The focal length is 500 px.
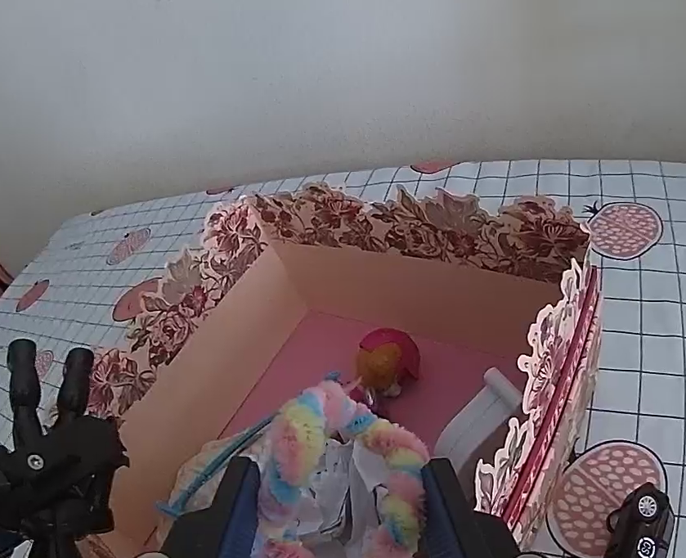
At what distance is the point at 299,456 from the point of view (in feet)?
0.380

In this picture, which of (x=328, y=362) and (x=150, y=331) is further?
(x=328, y=362)

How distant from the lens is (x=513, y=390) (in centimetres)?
21.1

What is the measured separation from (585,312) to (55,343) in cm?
56.7

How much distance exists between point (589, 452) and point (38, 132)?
995mm

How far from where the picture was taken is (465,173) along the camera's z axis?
1.530 feet

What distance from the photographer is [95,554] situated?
186 mm

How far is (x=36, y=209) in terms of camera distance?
1049 mm

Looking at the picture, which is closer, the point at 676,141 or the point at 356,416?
the point at 356,416

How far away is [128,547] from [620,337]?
0.339m

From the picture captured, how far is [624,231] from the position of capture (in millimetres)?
345

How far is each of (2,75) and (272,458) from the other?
3.197ft

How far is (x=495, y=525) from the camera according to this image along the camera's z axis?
3.42 inches

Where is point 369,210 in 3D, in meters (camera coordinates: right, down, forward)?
(0.015, -0.039, 0.284)

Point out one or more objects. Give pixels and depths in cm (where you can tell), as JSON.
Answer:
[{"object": "small doll", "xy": [387, 363], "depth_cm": 28.7}, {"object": "rainbow fluffy ring", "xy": [348, 498]}, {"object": "toy car", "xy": [643, 539], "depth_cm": 16.9}]

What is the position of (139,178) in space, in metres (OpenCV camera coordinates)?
(-0.342, -0.177, 0.797)

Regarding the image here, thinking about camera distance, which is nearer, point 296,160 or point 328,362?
point 328,362

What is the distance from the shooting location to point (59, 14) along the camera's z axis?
588 mm
